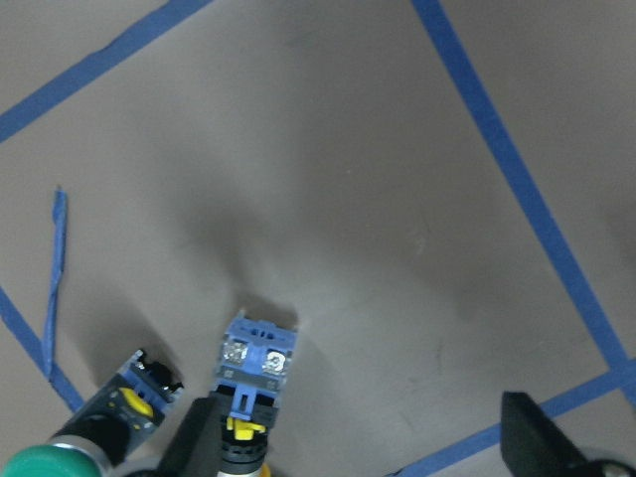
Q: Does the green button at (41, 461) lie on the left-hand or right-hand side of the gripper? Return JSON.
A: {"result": "left"}
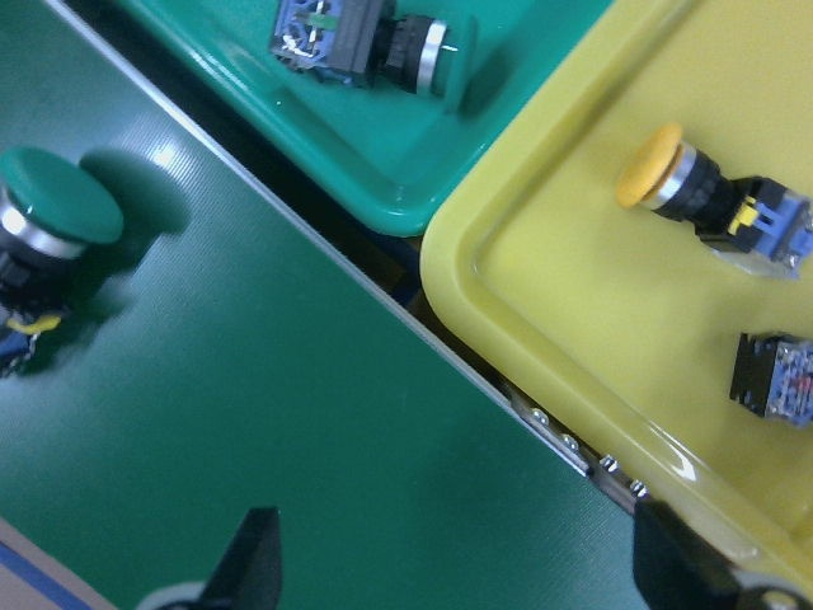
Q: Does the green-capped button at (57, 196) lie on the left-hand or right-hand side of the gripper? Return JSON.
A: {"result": "left"}
